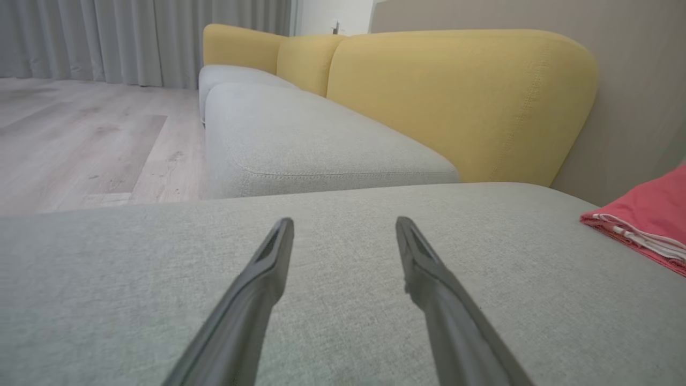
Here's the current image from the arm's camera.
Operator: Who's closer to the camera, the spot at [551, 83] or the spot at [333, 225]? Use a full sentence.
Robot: Of the spot at [551, 83] and the spot at [333, 225], the lower depth value goes to the spot at [333, 225].
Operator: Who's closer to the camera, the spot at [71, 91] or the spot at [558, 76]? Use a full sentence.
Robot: Of the spot at [71, 91] and the spot at [558, 76], the lower depth value goes to the spot at [558, 76].
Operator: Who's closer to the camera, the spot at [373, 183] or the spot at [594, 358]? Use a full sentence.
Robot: Of the spot at [373, 183] and the spot at [594, 358], the lower depth value goes to the spot at [594, 358].
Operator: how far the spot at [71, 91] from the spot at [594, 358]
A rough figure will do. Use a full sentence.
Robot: The spot at [71, 91] and the spot at [594, 358] are 3194 millimeters apart.
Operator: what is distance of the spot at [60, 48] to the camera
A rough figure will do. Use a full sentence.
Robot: The camera depth at the spot at [60, 48] is 2282 millimeters.
